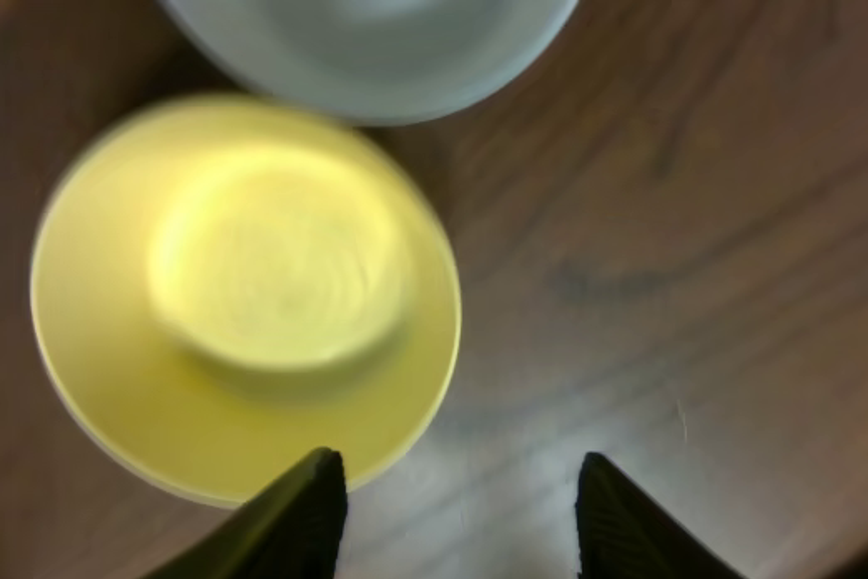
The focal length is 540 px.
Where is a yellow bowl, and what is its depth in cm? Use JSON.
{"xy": [246, 282], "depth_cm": 19.3}
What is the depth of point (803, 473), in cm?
23.1
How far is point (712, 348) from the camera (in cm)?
21.4
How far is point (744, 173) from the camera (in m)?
0.198
